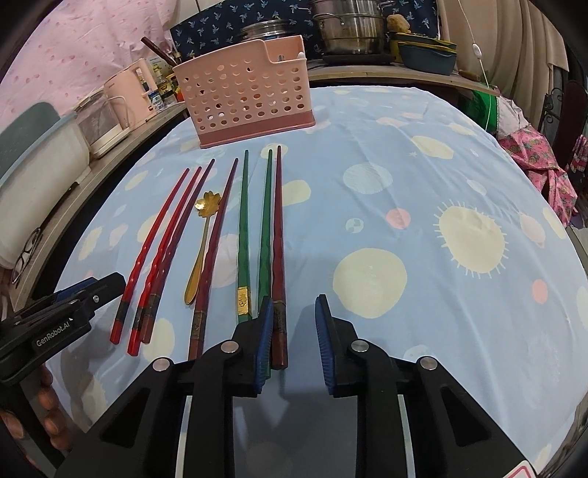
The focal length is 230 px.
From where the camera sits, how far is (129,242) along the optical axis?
8.23 inches

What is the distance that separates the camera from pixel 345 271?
0.143 m

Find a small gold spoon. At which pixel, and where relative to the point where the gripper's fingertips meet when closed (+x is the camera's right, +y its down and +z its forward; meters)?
[195,280], offset (-0.075, -0.012, 0.028)

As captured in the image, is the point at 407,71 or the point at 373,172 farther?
the point at 407,71

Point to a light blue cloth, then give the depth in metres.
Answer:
(422,176), 0.186 metres

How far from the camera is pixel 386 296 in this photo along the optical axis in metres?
0.126

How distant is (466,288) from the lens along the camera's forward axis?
115 millimetres

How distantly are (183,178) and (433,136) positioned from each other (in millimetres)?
336

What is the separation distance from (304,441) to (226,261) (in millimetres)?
132

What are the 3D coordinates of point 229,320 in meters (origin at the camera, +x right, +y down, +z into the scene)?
(-0.042, 0.046, 0.135)

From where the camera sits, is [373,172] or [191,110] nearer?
[373,172]

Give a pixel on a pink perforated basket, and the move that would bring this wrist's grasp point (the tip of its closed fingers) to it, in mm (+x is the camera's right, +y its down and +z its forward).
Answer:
(244, 96), offset (-72, -245, 130)

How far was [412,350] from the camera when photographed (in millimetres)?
104

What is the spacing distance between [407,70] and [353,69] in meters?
0.196

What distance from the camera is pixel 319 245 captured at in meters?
0.160

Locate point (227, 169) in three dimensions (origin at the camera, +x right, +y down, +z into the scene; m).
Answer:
(-0.082, -0.094, 0.256)

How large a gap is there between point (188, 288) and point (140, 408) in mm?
115

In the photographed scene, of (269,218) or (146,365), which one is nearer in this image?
(146,365)

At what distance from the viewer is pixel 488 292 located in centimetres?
10.9

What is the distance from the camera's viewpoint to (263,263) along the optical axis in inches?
6.20
